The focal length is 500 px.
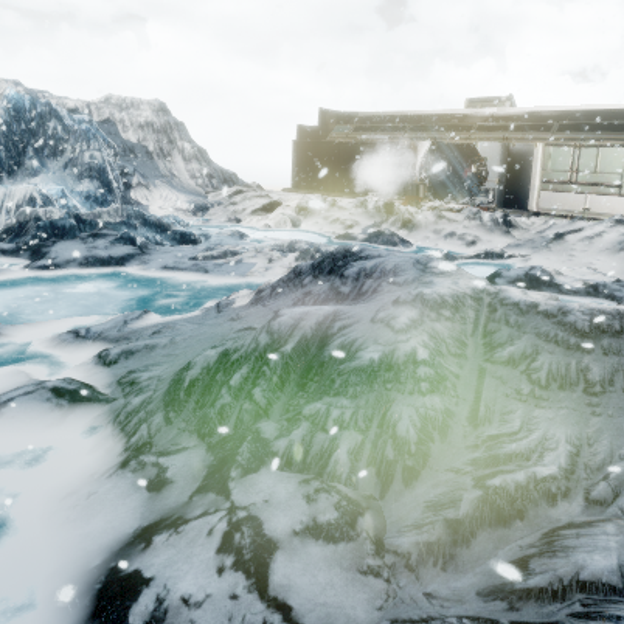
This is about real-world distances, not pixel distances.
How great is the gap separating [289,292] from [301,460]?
3742 millimetres

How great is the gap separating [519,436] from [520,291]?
215 centimetres

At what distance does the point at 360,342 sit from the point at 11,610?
2993 mm

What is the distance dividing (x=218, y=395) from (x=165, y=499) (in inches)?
40.9

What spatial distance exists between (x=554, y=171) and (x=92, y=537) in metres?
19.2

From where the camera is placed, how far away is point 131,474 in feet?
14.5

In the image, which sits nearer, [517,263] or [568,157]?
[517,263]

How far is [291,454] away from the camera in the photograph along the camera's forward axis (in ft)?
13.1

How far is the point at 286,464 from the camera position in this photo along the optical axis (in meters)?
3.95

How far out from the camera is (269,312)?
6896mm

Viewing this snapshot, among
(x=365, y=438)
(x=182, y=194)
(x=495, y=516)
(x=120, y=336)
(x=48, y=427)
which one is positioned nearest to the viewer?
(x=495, y=516)

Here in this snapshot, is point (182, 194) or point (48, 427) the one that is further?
point (182, 194)

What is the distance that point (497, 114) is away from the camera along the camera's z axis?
71.2 ft

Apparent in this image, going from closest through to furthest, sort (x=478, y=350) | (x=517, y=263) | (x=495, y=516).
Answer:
(x=495, y=516)
(x=478, y=350)
(x=517, y=263)

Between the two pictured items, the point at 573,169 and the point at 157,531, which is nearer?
the point at 157,531

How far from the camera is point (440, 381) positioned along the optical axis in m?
4.23

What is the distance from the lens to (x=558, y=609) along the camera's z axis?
8.37ft

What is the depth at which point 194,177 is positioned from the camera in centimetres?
2638

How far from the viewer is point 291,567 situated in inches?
126

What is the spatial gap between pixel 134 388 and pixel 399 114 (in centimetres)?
2424

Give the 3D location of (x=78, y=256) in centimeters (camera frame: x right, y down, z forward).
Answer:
(-539, -137, 1217)

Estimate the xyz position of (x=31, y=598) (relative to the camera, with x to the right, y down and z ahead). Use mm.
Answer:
(-1757, 1791, 3633)

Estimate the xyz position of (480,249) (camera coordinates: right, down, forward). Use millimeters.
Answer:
(5537, -2089, 15613)
